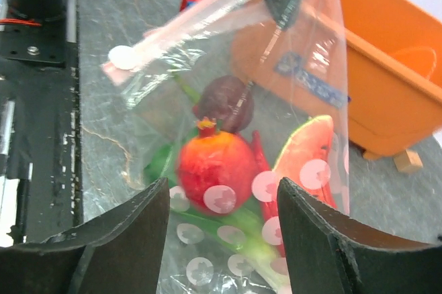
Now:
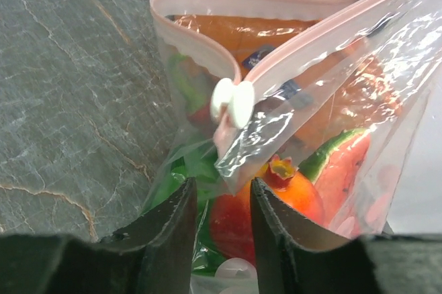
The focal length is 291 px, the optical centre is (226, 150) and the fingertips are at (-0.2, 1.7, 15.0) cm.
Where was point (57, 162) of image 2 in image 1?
[119, 126]
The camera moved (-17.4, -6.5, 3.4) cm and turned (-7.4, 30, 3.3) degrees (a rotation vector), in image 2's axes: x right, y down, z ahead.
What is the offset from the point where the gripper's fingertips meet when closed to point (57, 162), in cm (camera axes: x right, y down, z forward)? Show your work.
In image 1: (119, 126)
Lens distortion: small
Without the rotation = (119, 126) rotated by (7.4, -30, -3.3) degrees = (-134, 81)
Disparity in x = -134 - 57 = -191 px
Pixels from centre = -134 - 226 = -360 px
Depth = (focal length * move right - pixels from centre * move ahead) / disparity = (291 * (-17.4) - (-360) * 3.4) / (-191) = (-5063.4 - (-1224)) / (-191) = -3839.4 / (-191) = 20.1 cm
Right of the camera = (x - centre x) * depth / focal length = (57 - 226) * 20.1 / 291 = -11.7 cm
Down from the camera = (y - centre y) * depth / focal length = (162 - 150) * 20.1 / 291 = 0.8 cm
Offset = (right, down, depth) - fingertips = (-11.7, 0.8, 20.1) - (-0.2, 1.7, 15.0) = (-11.5, -0.9, 5.1) cm
Is that point where the fingertips would close? no
